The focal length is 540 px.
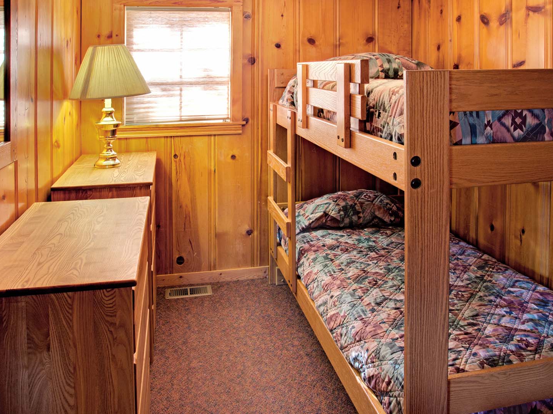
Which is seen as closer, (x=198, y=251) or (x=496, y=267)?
(x=496, y=267)

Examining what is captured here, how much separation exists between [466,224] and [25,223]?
6.77 feet

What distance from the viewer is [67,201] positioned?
2.12m

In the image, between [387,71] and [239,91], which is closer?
[387,71]

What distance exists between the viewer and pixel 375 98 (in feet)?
5.45

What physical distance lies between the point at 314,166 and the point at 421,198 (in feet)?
6.68

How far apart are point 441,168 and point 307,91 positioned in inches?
46.0

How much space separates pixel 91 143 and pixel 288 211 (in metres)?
1.22

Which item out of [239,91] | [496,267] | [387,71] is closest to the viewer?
[496,267]

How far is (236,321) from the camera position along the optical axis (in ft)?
9.07

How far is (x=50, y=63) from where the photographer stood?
7.54 feet

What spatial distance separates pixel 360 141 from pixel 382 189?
179cm

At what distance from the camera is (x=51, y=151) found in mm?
2305

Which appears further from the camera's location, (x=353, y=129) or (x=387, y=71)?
(x=387, y=71)

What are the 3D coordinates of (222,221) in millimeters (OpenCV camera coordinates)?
(-327, 87, 3301)

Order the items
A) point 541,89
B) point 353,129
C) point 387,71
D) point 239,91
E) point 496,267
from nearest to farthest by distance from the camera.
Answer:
point 541,89, point 353,129, point 496,267, point 387,71, point 239,91

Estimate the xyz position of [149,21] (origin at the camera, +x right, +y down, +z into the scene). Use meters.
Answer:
(-0.70, -1.03, 3.02)

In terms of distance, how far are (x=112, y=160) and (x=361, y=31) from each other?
5.47 feet

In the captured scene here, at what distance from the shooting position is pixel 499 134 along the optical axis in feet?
4.24

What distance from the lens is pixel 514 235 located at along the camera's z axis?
2.36 meters

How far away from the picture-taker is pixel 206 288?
10.5ft

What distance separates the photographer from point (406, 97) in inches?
48.0

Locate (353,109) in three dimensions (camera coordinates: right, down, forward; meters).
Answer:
(0.24, -0.31, 1.72)
